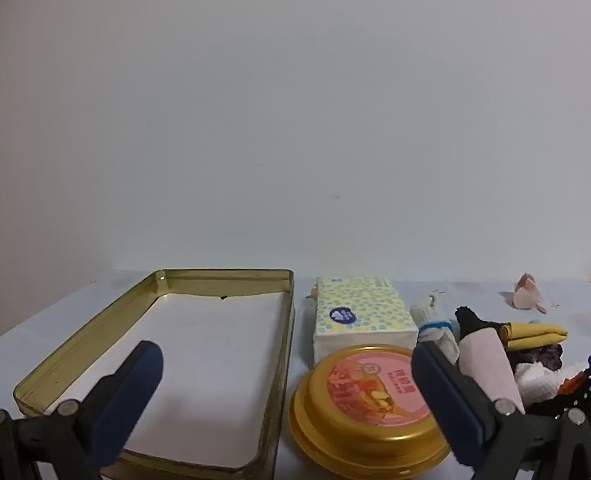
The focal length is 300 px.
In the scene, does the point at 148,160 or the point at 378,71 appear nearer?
the point at 378,71

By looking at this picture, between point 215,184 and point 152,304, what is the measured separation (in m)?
0.228

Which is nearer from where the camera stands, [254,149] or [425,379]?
[425,379]

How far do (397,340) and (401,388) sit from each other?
0.255 feet

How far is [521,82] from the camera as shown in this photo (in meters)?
0.358

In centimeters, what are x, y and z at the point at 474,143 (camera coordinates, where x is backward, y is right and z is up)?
(-41.8, 29.3, 16.3)

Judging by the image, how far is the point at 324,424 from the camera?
14.8cm

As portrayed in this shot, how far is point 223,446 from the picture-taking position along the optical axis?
17.8 centimetres

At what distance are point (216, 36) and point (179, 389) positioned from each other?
50.8 centimetres

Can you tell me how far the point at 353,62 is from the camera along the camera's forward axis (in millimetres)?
408

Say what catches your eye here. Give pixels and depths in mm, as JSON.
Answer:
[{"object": "open tray", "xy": [202, 355], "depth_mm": 288}, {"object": "round tin", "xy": [368, 418], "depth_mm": 145}]

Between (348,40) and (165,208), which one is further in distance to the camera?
(165,208)

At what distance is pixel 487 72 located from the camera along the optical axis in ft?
1.210

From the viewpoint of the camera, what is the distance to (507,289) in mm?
448

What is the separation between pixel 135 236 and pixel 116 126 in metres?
0.226

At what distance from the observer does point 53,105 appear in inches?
18.25

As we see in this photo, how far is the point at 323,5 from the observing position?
0.372 m

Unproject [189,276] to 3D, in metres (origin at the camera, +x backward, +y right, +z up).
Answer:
(-0.429, -0.157, -0.052)
